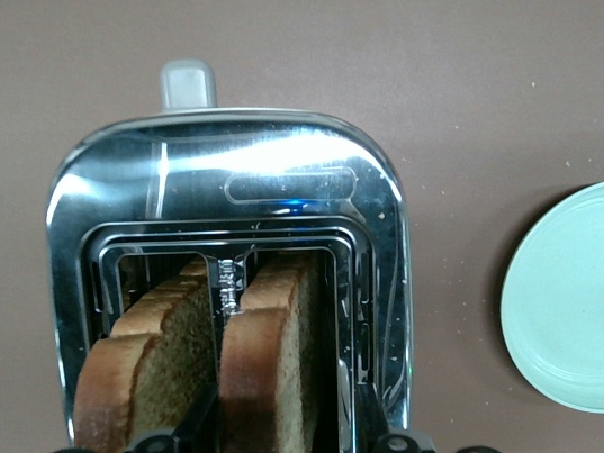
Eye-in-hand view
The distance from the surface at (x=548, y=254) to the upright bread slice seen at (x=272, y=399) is 302 millimeters.
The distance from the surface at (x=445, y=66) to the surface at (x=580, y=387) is 296 millimeters.
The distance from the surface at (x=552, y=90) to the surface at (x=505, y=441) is 310 millimeters.
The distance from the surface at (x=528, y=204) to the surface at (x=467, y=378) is 161 millimeters.
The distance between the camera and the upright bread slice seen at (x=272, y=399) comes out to 142 millimeters.
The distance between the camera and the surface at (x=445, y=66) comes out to 342 millimeters.
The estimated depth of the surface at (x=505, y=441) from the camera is 386 millimeters.
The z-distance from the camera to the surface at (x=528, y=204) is 356 millimeters.
